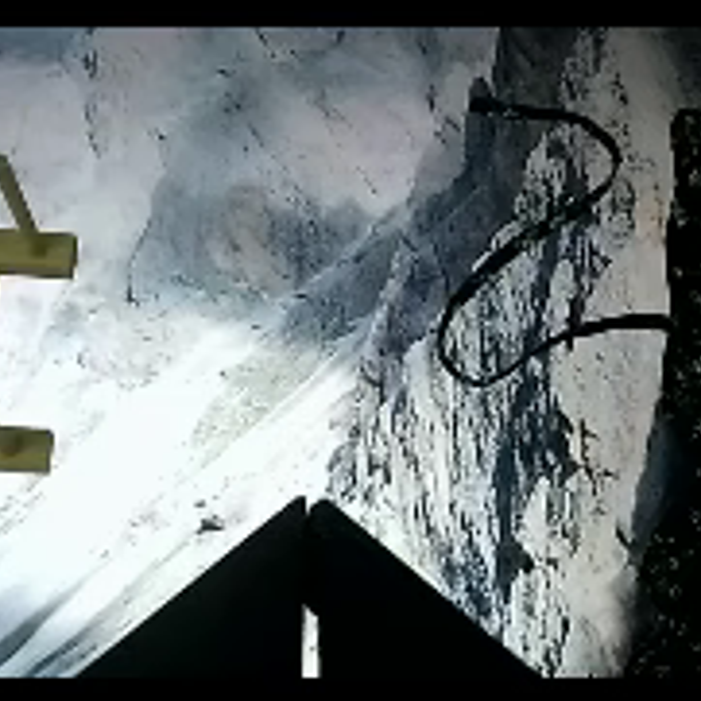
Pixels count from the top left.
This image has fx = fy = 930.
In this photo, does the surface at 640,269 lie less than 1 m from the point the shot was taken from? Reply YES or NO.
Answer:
YES
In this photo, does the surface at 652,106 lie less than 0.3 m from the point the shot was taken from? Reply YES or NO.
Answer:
NO
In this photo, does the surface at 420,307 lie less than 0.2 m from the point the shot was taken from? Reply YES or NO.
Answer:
NO
